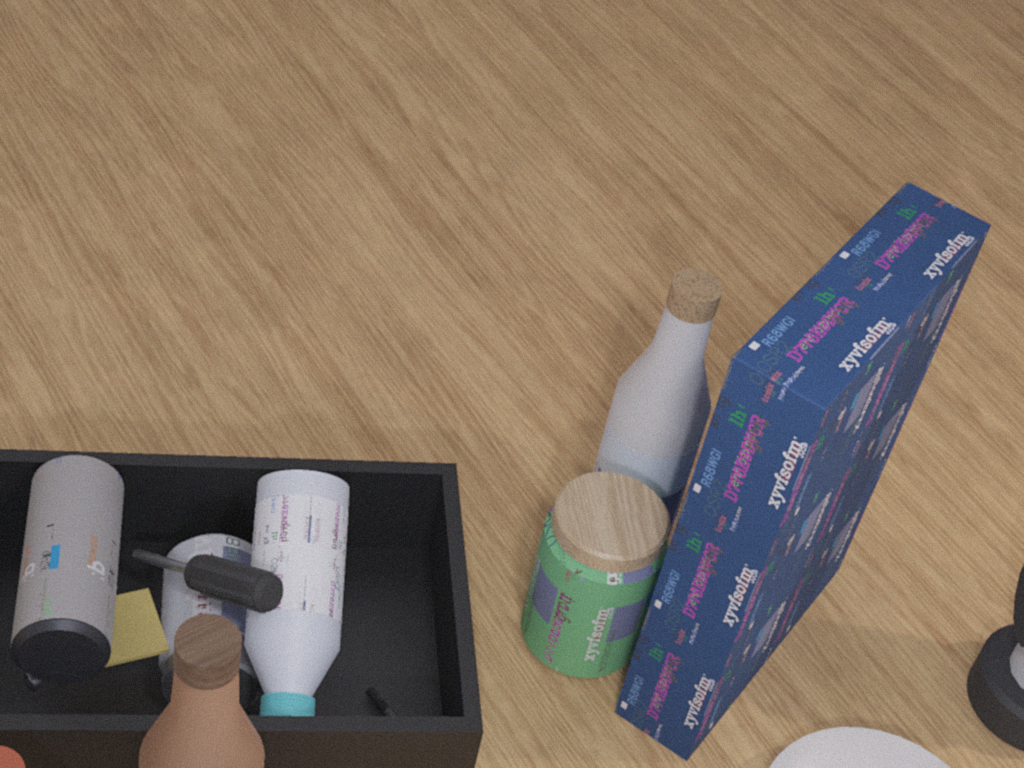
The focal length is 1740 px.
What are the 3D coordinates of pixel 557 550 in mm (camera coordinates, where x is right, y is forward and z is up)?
(27, 1025, -98)

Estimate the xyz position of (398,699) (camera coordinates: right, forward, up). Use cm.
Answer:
(-6.8, 105.0, -19.0)

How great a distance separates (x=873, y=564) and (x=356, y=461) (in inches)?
14.48

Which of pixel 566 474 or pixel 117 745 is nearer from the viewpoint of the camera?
pixel 117 745

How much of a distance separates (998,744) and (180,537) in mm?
533

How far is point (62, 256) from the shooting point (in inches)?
50.73

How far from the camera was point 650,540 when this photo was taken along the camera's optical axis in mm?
1018

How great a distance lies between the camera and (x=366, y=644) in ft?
3.529

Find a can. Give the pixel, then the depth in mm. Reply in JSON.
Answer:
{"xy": [69, 570], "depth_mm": 953}

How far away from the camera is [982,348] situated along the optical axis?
1374 millimetres

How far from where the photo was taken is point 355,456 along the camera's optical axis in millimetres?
1190

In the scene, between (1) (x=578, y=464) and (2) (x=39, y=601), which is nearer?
(2) (x=39, y=601)

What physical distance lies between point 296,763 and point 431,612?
0.169 metres

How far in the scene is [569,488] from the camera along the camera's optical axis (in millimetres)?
1037

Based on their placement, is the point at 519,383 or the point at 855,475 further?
the point at 519,383

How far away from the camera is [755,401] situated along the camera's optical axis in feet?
2.844

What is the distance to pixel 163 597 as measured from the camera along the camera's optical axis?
103.1 centimetres

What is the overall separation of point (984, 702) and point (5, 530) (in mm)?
622

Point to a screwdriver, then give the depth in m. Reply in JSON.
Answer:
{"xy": [224, 580], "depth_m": 0.973}
